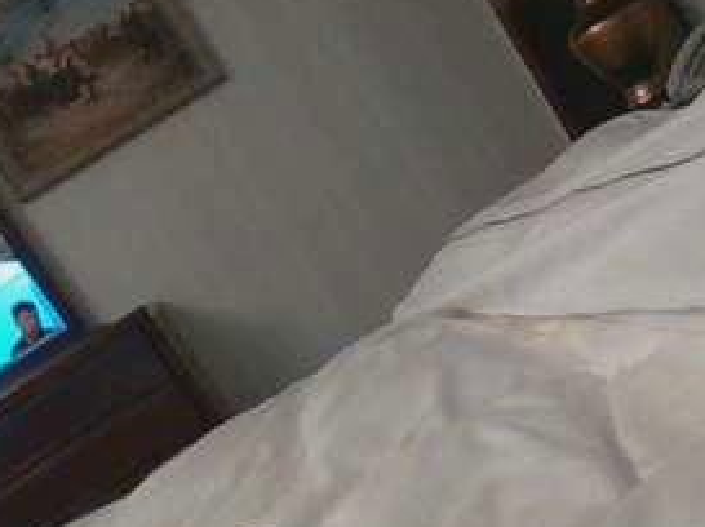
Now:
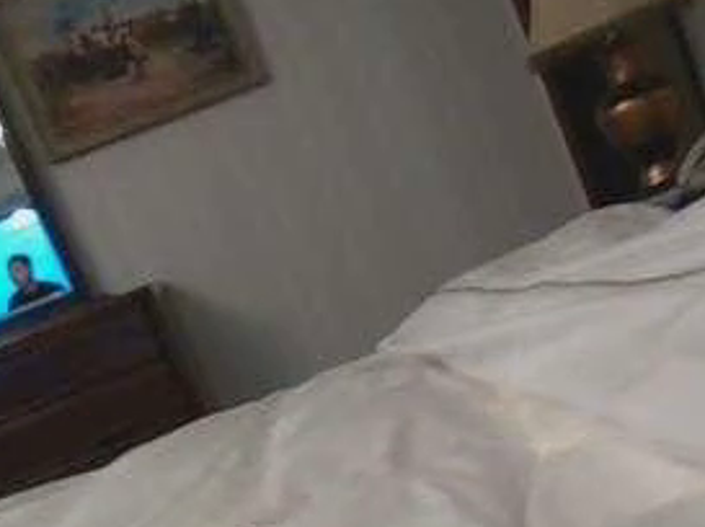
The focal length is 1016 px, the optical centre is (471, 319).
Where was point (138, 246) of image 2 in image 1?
[124, 270]
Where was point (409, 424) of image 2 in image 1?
[453, 373]
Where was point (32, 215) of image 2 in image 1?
[16, 265]
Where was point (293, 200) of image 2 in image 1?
[273, 195]
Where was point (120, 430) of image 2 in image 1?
[142, 458]
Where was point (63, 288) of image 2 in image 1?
[58, 327]
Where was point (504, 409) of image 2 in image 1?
[552, 340]
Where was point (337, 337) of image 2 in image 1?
[343, 325]
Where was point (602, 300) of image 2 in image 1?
[653, 183]
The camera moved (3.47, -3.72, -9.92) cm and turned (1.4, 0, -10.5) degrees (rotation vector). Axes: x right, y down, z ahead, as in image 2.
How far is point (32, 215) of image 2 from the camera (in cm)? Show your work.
In image 1: (16, 265)
Lens distortion: small
With the camera's turn undone = (16, 265) rotated by (-1.4, 0, 10.5) degrees = (32, 208)
Disparity in y = 208 − 215 = -7 px, too small to triangulate
Depth by eye ≈ 341.8 cm
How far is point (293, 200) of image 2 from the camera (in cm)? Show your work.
In image 1: (273, 195)
Lens distortion: small
With the camera's turn undone = (273, 195) rotated by (-1.4, 0, 10.5) degrees = (297, 186)
Disparity in y = 186 − 200 = -14 px
Pixels from centre = 186 − 319 = -133 px
Depth = (focal length × move down − pixels from centre × move ahead) ÷ disparity = (1016 × (-3.72) − (-133) × (-9.92)) ÷ (-14) = (-3779.52 − 1319.36) ÷ (-14) = -5098.88 ÷ (-14) = 364.2 cm
